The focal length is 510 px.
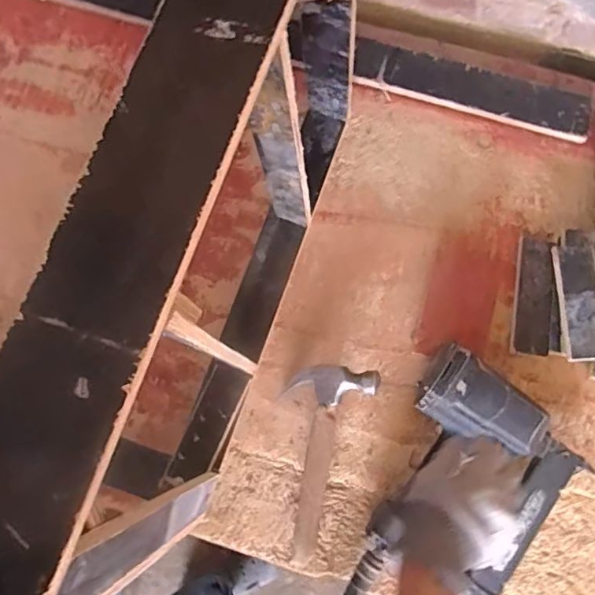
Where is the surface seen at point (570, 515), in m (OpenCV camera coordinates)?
(0.350, 0.279, 0.620)

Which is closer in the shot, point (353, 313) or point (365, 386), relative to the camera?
point (365, 386)

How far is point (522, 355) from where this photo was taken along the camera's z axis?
0.657m

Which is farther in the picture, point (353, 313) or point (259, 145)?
point (353, 313)

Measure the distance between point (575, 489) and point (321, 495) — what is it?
1.077 feet

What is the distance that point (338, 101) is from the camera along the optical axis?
712mm

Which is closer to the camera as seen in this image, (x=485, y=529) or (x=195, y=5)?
(x=195, y=5)

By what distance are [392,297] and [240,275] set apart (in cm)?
21.5

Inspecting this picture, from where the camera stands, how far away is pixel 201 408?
66.6cm

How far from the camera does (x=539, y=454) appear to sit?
1.936 feet

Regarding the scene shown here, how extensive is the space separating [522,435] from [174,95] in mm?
518

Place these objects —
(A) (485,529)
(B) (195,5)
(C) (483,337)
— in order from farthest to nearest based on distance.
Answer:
(C) (483,337) > (A) (485,529) > (B) (195,5)

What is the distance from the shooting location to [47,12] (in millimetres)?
819

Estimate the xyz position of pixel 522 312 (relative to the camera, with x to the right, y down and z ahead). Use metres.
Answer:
(0.308, 0.020, 0.667)

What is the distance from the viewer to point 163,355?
2.303ft

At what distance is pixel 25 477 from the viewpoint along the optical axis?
0.291 metres

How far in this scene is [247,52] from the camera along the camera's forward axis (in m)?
0.338

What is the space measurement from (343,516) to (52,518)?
0.442m

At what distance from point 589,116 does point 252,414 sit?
25.45 inches

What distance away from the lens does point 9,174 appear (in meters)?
0.769

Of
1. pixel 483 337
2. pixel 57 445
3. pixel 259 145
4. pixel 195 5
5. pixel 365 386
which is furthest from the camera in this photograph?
pixel 483 337

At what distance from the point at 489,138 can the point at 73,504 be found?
703 millimetres

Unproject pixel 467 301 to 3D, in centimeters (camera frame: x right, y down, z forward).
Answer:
(23.4, 0.5, 68.1)
